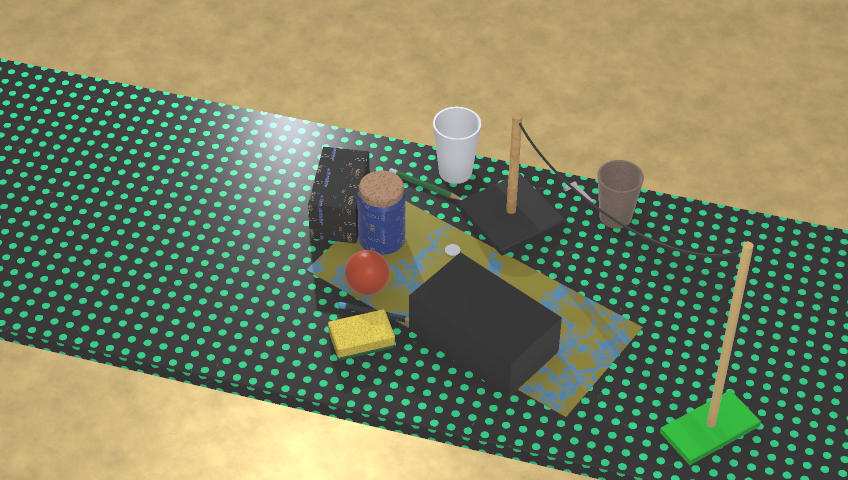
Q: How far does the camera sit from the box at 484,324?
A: 2.5 m
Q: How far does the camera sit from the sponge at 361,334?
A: 2.6 m
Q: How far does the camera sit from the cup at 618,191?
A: 2.7 m
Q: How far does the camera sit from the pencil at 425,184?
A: 2.8 m
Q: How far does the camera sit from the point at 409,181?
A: 2.8 m
